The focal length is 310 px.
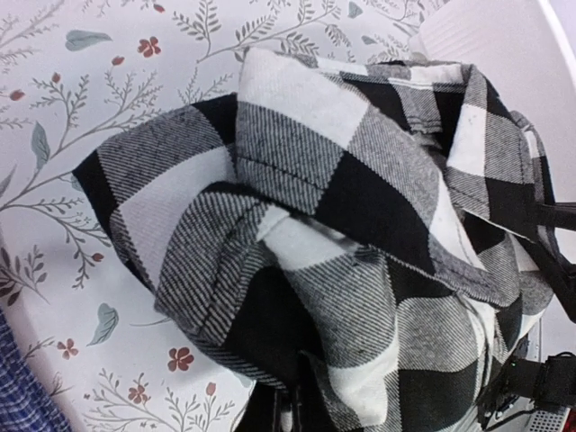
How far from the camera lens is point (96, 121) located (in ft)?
0.501

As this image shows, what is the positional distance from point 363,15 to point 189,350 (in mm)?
345

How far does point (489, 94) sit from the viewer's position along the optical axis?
0.138 metres

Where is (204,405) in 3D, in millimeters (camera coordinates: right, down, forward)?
(-52, 124, 166)

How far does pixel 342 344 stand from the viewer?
0.078 meters

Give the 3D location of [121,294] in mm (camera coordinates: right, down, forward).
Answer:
(-92, 47, 152)

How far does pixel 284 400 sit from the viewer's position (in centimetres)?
7.0

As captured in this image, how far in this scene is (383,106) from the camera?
0.435ft

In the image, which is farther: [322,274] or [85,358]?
[85,358]

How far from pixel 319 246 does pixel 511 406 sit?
25.23 inches

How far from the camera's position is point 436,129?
14.8cm

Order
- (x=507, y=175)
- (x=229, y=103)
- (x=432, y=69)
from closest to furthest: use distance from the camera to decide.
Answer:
(x=229, y=103)
(x=507, y=175)
(x=432, y=69)

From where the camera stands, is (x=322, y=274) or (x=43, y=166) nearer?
(x=322, y=274)

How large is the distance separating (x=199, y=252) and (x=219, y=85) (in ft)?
0.509

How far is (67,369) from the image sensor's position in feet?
0.425

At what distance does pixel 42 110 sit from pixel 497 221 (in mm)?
255

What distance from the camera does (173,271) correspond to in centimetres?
7.3

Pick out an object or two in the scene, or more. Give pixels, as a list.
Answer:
- blue shirt (16, 387)
